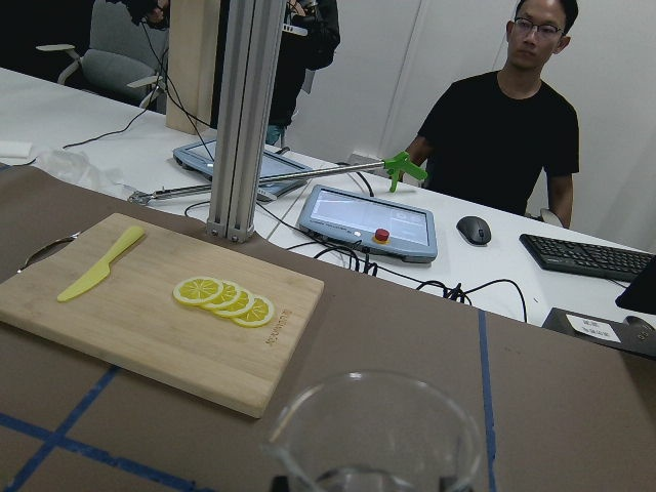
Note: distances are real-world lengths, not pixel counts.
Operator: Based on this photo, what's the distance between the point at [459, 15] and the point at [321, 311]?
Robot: 6.8 ft
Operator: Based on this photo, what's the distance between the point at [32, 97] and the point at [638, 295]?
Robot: 5.0 ft
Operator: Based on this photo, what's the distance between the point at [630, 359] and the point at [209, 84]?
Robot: 3.9 ft
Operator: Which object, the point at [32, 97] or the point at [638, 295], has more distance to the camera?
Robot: the point at [32, 97]
